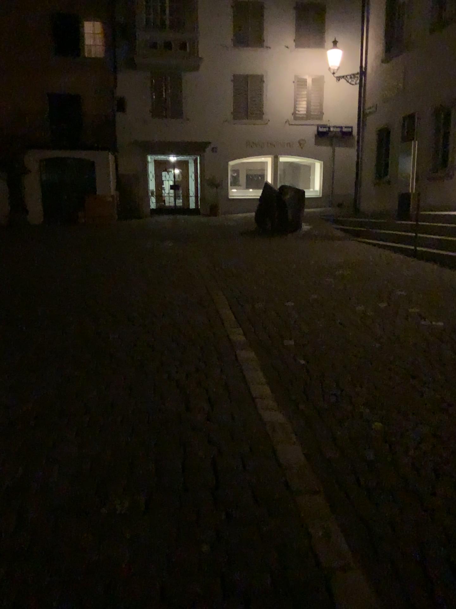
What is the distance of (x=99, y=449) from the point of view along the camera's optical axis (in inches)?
97.9

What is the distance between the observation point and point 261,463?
7.91ft

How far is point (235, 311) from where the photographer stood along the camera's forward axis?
16.4ft

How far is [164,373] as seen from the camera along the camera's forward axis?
3.49 m

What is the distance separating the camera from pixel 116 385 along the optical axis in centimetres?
327

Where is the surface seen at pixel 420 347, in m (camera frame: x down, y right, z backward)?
(0.39, 1.52, -3.95)

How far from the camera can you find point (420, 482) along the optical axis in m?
2.27

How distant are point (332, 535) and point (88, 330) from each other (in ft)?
9.84

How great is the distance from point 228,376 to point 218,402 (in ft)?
1.36

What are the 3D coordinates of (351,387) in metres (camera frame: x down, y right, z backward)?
(0.58, 0.81, -3.27)

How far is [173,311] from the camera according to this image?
4.98 metres

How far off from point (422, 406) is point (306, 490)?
111cm

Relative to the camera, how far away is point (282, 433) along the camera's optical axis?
2.70 metres

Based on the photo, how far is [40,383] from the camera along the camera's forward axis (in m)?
3.26

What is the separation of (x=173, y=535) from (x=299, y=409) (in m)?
1.26

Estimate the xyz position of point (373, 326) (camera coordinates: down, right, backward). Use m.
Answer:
(0.25, 1.30, -4.48)
